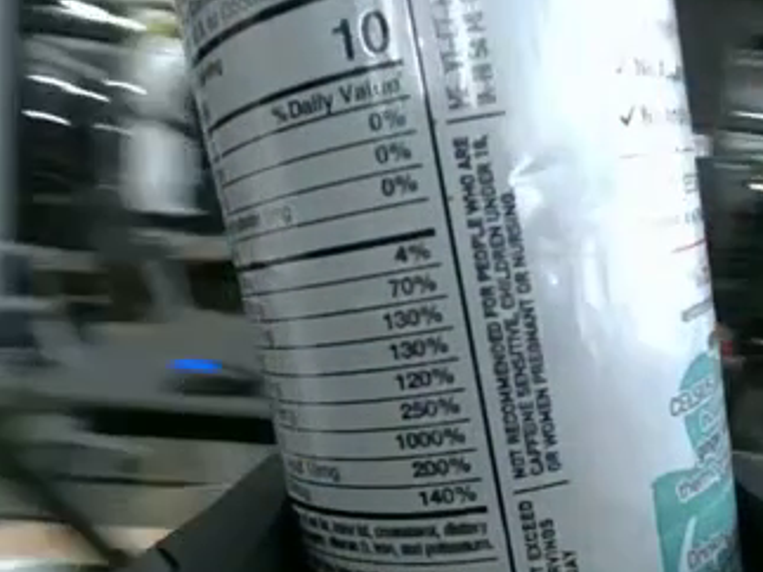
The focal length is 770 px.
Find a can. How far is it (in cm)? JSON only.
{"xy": [435, 69], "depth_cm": 6.9}
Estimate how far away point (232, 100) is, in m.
0.076
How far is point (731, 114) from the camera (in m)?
3.501
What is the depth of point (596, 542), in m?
0.075
